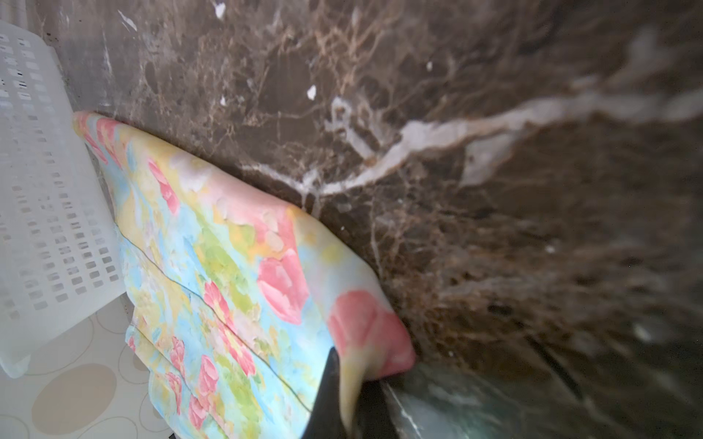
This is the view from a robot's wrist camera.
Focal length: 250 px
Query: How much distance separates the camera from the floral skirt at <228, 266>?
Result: 0.136 metres.
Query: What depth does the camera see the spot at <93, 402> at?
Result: 0.475 metres.
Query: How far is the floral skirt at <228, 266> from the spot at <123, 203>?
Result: 0.197 metres.
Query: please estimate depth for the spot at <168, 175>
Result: 0.141 metres.
